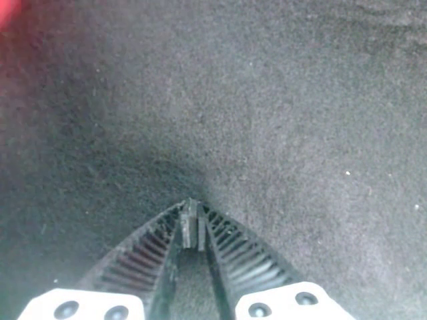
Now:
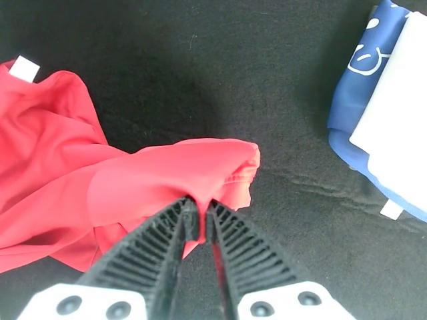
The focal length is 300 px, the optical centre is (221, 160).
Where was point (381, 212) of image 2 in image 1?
out of view
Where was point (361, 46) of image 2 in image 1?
out of view
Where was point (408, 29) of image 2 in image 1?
out of view
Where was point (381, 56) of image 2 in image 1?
out of view
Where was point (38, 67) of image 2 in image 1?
out of view
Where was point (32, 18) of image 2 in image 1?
out of view
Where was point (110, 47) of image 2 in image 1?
out of view
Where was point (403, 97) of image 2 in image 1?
out of view
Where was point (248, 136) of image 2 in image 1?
out of view
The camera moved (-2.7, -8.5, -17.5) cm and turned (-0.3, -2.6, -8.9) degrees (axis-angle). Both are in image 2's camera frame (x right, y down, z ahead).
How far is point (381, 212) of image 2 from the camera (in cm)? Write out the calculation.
Same point in image 1: out of view, so can't triangulate
Depth by eye ≈ 28.7 cm
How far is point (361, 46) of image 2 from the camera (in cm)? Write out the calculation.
Same point in image 1: out of view, so can't triangulate
Depth by eye ≈ 24.2 cm
